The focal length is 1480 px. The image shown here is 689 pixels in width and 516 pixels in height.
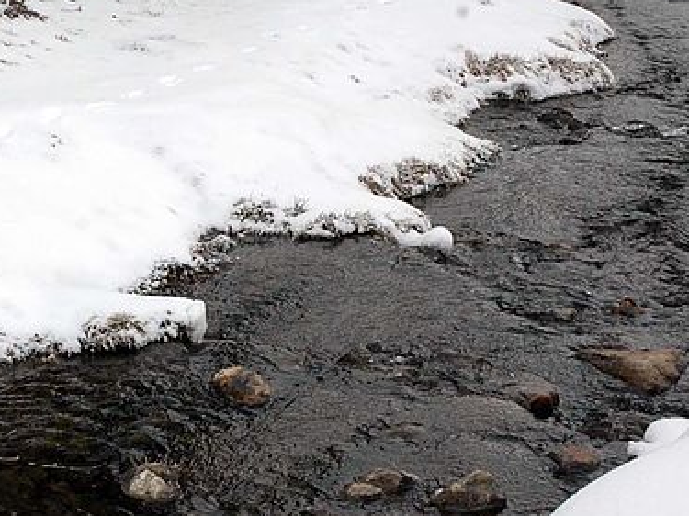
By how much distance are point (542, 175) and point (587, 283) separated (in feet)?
5.09

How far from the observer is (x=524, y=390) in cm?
587

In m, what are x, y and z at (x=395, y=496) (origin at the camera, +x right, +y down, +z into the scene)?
(0.17, 0.82, 5.11)

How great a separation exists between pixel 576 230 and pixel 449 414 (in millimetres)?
2195

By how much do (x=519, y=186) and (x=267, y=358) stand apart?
102 inches

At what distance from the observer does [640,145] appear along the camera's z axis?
8.92 meters

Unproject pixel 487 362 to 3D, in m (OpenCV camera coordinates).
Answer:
(0.58, 0.43, 6.14)

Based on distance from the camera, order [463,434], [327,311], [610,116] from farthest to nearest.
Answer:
1. [610,116]
2. [327,311]
3. [463,434]

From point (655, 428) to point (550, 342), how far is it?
37.8 inches

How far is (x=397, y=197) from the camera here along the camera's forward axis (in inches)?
313

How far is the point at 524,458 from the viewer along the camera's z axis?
540 cm

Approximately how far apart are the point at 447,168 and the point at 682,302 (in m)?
1.96

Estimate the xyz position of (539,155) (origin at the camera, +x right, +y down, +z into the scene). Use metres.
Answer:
(1.12, -0.59, 8.78)

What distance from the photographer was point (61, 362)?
19.7 ft

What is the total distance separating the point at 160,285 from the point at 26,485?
5.71 feet

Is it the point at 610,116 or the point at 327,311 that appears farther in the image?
the point at 610,116

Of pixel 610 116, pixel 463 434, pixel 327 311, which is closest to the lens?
pixel 463 434

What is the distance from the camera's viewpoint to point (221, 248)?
7141mm

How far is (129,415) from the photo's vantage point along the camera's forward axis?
222 inches

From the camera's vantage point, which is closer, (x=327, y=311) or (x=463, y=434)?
(x=463, y=434)

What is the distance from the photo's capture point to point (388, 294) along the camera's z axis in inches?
267

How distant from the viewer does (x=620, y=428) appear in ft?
18.4
